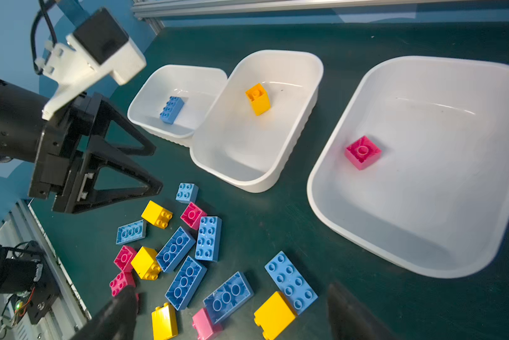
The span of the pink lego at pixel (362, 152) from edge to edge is 40 mm.
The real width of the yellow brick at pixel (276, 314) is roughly 42 mm.
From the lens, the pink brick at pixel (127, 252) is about 395 mm away.
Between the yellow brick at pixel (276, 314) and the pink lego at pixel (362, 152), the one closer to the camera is the yellow brick.
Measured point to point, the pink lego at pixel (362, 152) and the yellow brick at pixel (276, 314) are 235 mm apart.
